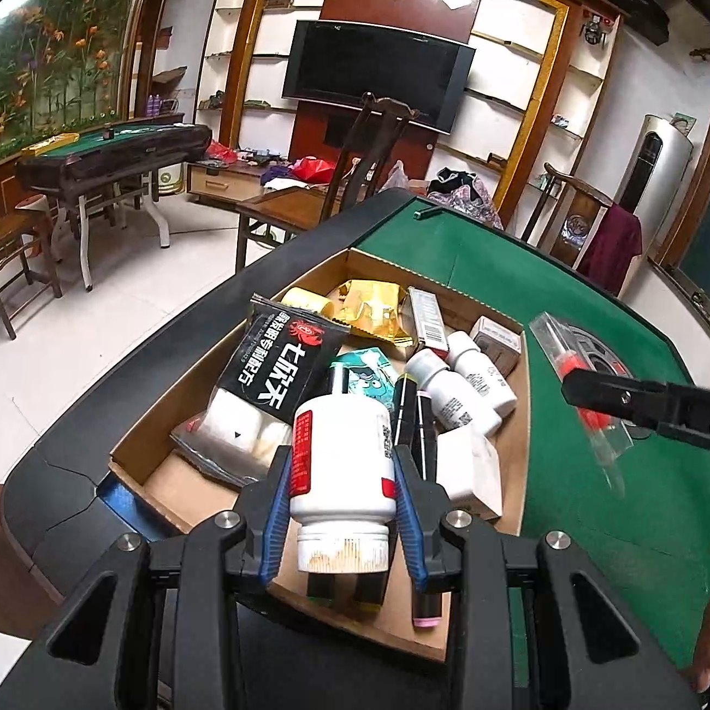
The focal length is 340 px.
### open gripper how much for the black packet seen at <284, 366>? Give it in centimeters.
5.4 cm

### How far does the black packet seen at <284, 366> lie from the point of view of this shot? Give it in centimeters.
19.5 cm

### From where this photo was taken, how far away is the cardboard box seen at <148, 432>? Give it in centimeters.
15.9 cm

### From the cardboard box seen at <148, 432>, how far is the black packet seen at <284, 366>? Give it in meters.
0.088 m

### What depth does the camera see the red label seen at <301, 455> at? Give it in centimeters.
10.1 cm

